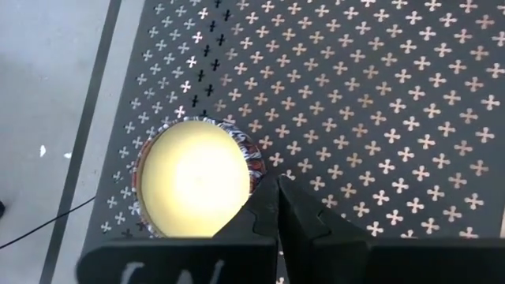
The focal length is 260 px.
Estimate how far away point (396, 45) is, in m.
0.134
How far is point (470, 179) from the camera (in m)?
0.120
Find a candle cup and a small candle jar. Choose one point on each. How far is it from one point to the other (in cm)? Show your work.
Candle cup: at (251, 154), depth ~ 12.5 cm
Small candle jar: at (199, 170), depth ~ 13.4 cm
Difference in the image plane ~ 2.9 cm
Depth difference = 13.4 - 12.5 = 0.9 cm
Straight-line distance = sqrt(difference in the image plane**2 + depth difference**2) = sqrt(2.9**2 + 0.9**2) = 3.0 cm
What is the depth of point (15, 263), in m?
1.345
